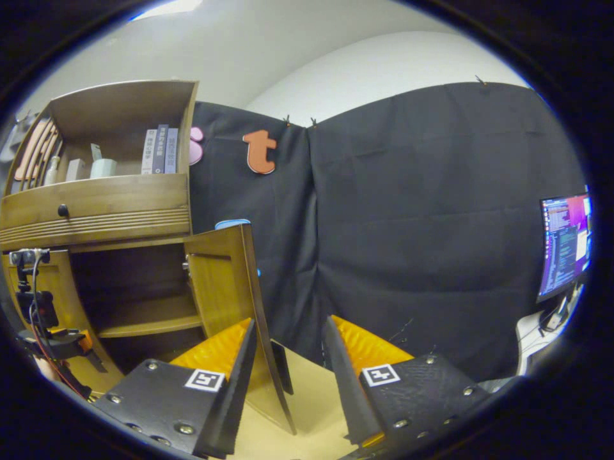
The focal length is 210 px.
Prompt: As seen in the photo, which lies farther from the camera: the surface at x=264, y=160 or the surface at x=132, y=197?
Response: surface at x=264, y=160

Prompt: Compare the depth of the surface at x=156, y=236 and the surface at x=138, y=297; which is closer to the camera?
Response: surface at x=156, y=236

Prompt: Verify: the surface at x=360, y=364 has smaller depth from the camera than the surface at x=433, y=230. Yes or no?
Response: yes

